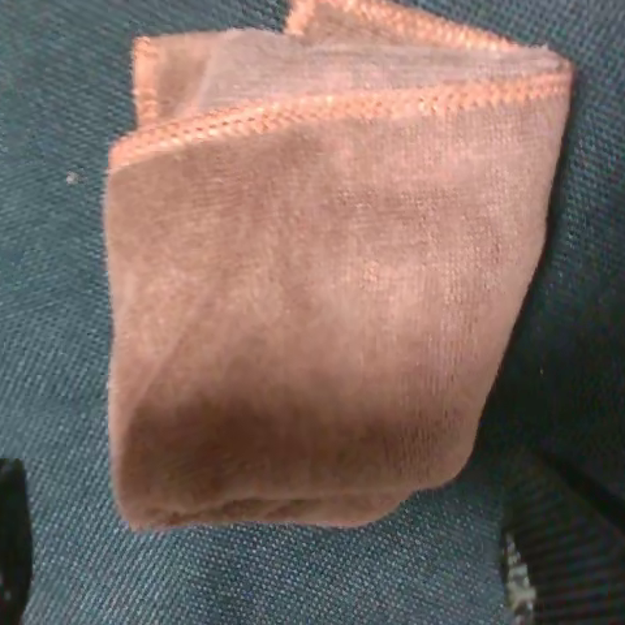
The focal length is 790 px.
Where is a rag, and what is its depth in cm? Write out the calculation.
Location: (326, 287)
Edges: (107, 264), (537, 264)
Span in pixels = 537 - 107 = 430 px
Actual span ≈ 8.8 cm
Distance = focal length × actual span / span in pixels = 790 × 8.8 / 430 = 16.2 cm
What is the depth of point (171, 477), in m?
0.151
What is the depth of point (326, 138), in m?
0.154
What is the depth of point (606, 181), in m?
0.190
